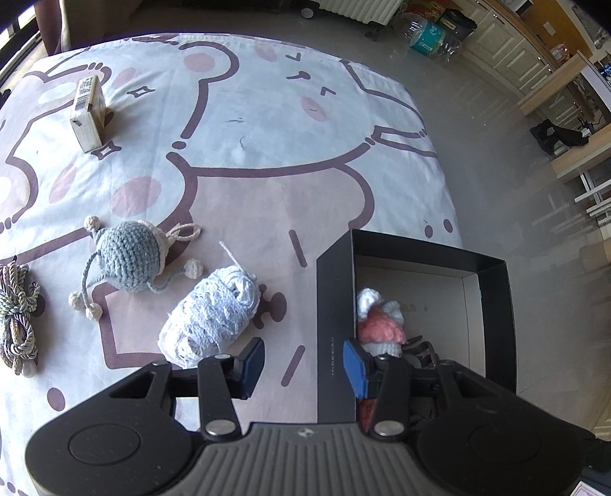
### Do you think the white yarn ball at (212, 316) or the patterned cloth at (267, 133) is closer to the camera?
Between the white yarn ball at (212, 316) and the patterned cloth at (267, 133), the one that comes first in depth is the white yarn ball.

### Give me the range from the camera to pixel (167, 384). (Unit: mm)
The distance from the camera to pixel (167, 384) is 80 millimeters.

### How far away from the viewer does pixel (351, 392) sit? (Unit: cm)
The depth of pixel (351, 392) is 17.4 centimeters.

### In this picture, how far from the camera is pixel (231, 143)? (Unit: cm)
Pixel (231, 143) appears at a camera distance of 26.3 centimeters.

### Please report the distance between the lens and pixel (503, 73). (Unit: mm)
The z-distance from the camera to pixel (503, 73) is 1192 millimeters.

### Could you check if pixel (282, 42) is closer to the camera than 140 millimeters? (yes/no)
No

